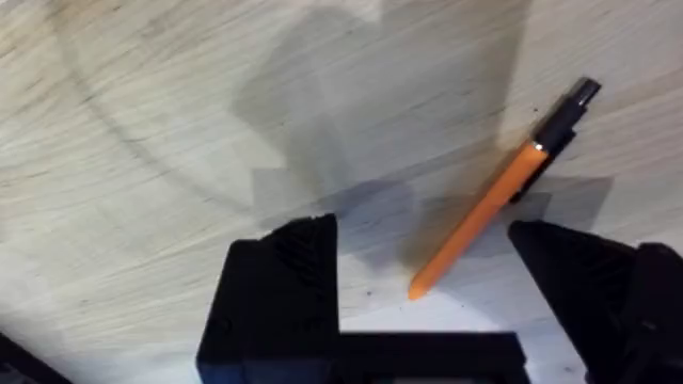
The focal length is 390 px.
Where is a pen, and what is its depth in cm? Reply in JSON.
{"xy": [553, 134], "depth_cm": 17.2}
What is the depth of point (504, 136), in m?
0.18
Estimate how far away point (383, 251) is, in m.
0.22
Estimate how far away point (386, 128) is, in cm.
18.2
